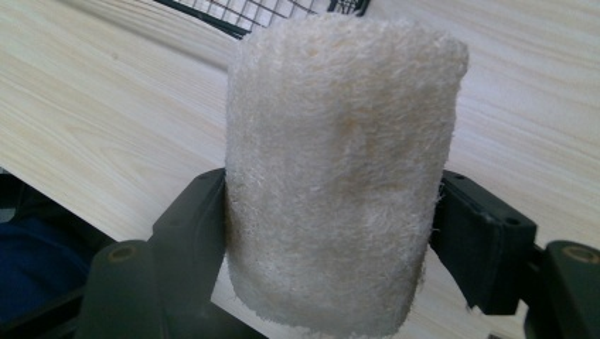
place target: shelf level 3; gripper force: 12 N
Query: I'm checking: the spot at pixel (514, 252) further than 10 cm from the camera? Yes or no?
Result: no
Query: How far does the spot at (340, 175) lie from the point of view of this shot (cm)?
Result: 6.6 cm
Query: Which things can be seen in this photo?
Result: In view are a cream-coloured cloth bundle, two dark gripper fingers, part of a black mesh object, a pale wood-grain surface and something dark blue at the left edge.
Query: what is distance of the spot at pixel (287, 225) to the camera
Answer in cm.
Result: 7.2 cm
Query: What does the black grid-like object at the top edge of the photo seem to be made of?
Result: It seems to be made of metal wire mesh.
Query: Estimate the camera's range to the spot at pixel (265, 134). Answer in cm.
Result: 6.7 cm
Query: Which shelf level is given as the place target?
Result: The place target is shelf level 3.
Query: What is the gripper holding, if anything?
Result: A folded or rolled cream towel
